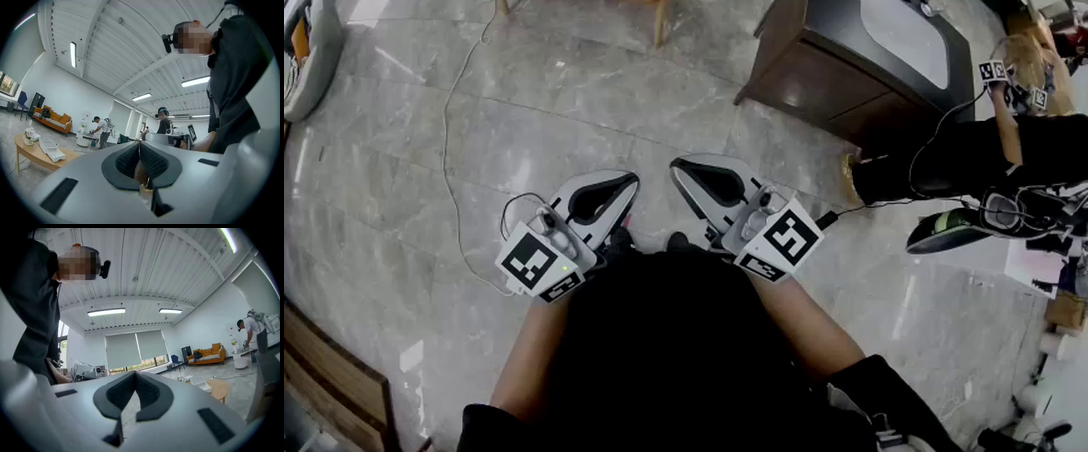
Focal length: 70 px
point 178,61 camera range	5 ft
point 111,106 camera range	13 ft
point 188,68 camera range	5 ft
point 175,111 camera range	15 ft
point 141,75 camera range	7 ft
